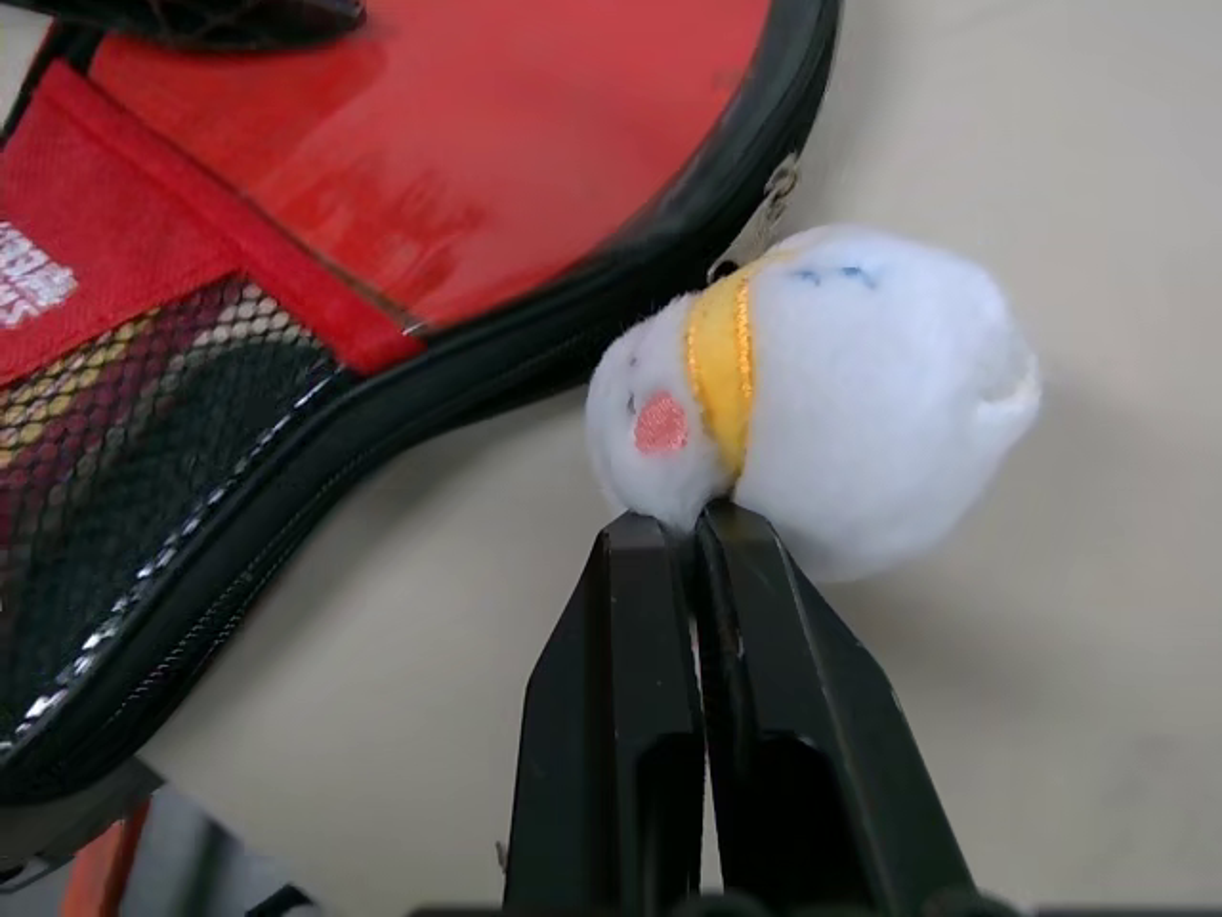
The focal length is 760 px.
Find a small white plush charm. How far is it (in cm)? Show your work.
Location: (821, 392)
Edges: (641, 513), (1010, 309)
Size in the image = √((1010 - 641)² + (513 - 309)²) = 422 px
Real size ≈ 5.2 cm
Distance from the camera = focal length · real size / size in the image = 760 · 5.2 / 422 = 9.4 cm
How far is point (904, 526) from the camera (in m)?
0.09
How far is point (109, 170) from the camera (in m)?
0.16
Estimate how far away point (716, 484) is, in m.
0.09
